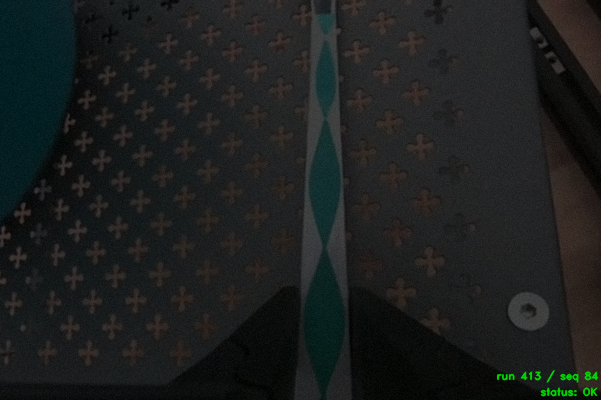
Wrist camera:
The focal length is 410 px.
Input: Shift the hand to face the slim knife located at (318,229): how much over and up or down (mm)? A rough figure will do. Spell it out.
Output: Three millimetres to the left, sixteen millimetres up.
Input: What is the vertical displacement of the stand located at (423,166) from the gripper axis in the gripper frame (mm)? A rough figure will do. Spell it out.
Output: Thirty-three millimetres up.
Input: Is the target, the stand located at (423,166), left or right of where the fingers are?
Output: Right.
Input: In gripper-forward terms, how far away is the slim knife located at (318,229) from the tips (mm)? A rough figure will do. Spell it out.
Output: Eleven millimetres.
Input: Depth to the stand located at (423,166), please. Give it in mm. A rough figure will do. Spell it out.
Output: One hundred thirteen millimetres.
